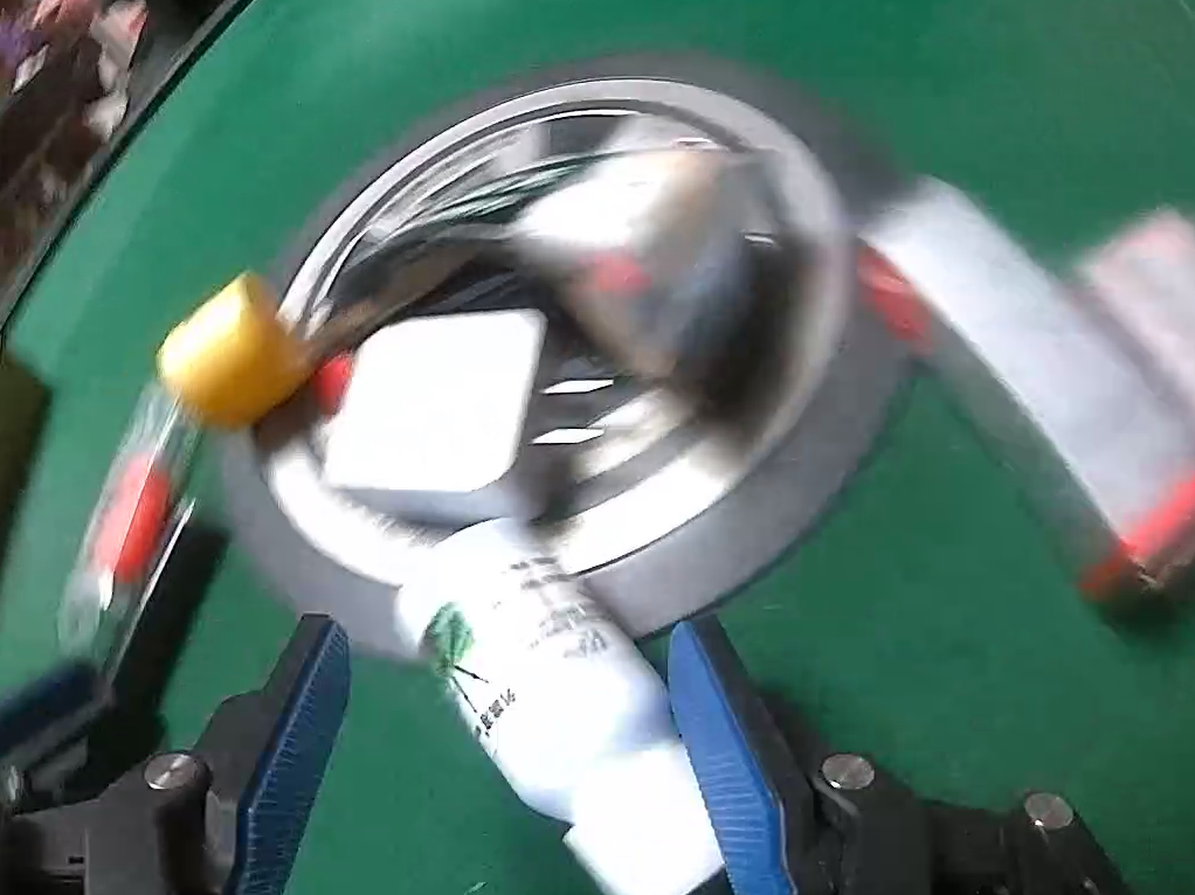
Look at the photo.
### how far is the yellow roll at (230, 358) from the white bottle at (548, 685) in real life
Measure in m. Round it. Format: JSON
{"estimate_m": 0.14}

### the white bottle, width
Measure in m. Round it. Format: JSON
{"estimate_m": 0.03}

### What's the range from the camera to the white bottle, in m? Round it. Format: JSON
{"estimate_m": 0.12}

